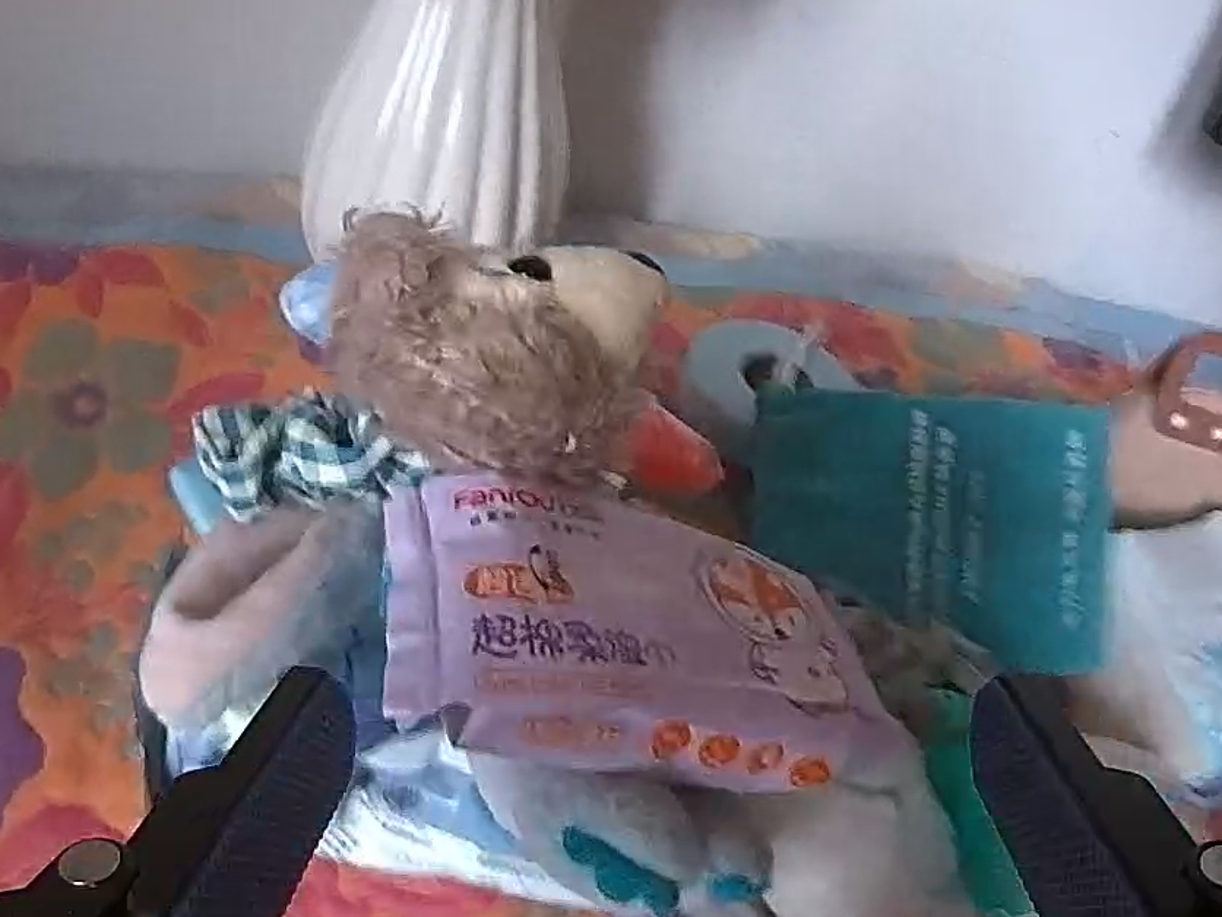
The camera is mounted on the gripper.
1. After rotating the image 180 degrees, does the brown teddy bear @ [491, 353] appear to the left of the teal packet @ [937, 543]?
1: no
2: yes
1
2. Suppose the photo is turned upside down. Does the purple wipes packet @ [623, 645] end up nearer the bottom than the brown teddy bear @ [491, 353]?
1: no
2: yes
1
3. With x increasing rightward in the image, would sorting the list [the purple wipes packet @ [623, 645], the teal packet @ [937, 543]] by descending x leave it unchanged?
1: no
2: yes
1
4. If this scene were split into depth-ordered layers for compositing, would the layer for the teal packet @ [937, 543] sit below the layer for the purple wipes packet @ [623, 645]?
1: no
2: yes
2
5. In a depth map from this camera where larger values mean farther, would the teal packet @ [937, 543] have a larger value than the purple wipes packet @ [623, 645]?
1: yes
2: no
1
